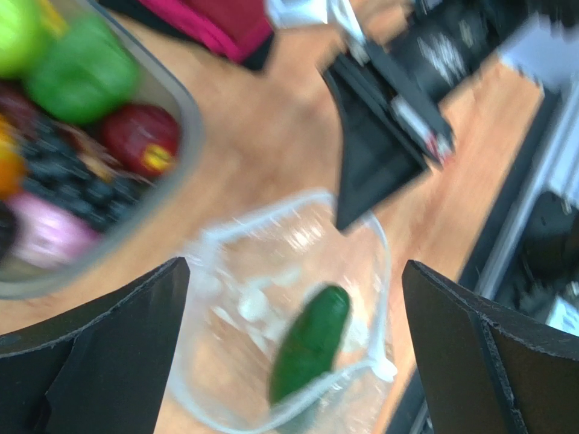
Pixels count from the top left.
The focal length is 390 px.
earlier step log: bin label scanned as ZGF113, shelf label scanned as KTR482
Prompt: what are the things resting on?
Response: a light wooden tabletop

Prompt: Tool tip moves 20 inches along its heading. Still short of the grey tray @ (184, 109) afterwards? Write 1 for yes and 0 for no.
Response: 0

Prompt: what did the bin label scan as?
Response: ZGF113

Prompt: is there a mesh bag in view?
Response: yes, there's a white mesh bag with a green item in it.

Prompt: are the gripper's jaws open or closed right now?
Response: the gripper is open.

